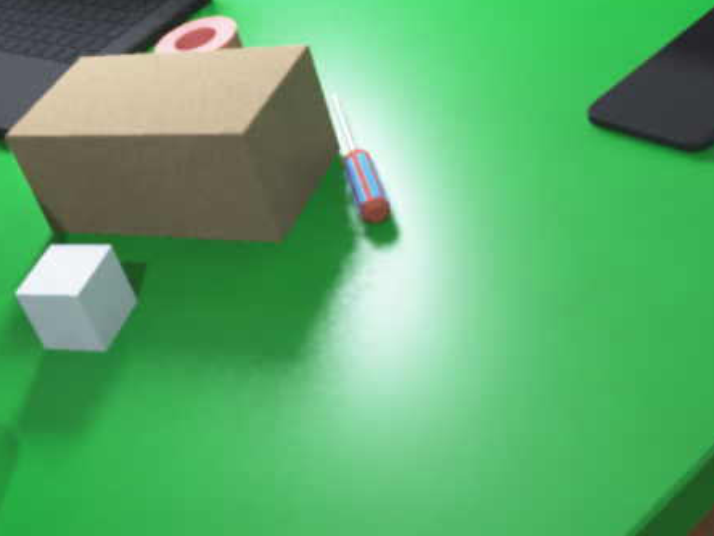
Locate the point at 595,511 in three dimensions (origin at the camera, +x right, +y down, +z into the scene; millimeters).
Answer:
(87, 89, 442)

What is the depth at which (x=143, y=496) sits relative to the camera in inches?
19.73

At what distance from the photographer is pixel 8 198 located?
73.8cm

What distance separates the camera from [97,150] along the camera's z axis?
0.627 metres

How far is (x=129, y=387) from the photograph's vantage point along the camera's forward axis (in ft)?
1.840

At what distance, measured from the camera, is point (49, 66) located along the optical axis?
85.7 centimetres

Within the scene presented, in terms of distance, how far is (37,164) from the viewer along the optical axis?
654 mm

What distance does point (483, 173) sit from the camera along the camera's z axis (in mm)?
626

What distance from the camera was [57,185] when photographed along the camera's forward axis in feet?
2.167

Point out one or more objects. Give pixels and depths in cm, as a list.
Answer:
- screwdriver (362, 176): 62.3 cm
- block (77, 296): 56.4 cm
